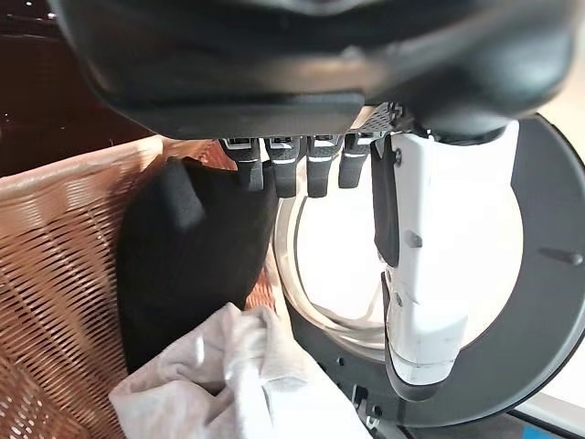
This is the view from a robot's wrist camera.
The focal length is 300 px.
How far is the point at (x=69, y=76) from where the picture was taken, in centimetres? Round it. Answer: 25 cm
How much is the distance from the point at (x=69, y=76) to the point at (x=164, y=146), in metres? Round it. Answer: 0.12 m
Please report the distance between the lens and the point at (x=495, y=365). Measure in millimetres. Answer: 304 mm
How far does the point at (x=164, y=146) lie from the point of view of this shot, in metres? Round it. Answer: 0.22 m
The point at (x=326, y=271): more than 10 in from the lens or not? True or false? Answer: True
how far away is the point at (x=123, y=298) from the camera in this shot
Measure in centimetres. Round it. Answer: 26 cm
